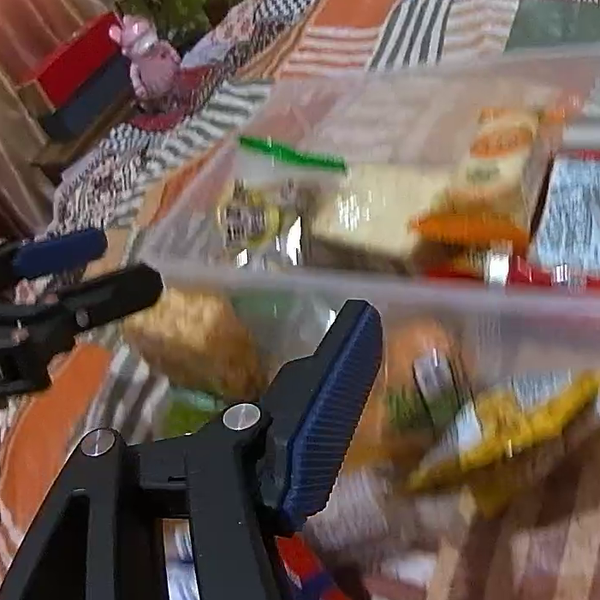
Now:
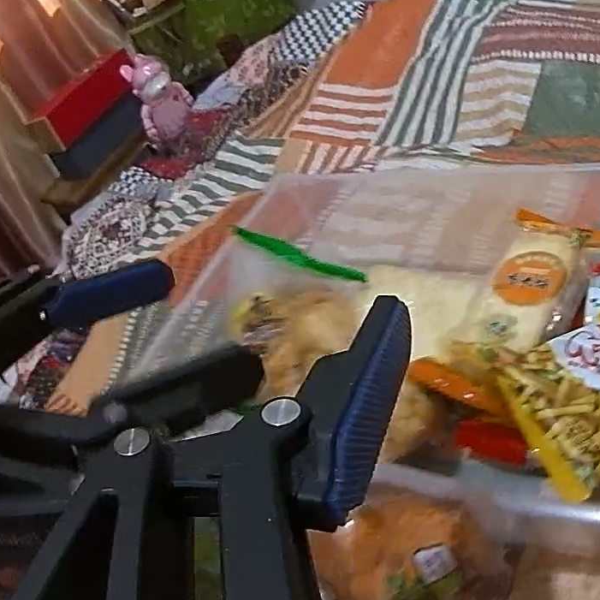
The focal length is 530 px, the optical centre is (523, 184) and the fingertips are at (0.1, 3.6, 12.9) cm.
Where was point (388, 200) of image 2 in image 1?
[378, 111]
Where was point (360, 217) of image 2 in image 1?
[353, 128]
